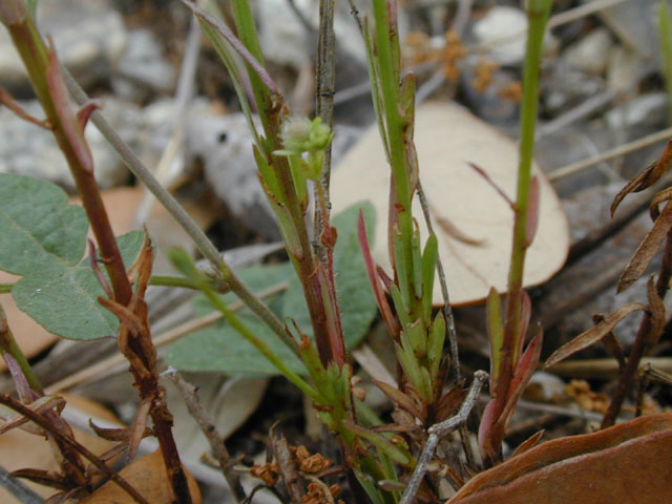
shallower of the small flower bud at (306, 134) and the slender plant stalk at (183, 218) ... the small flower bud
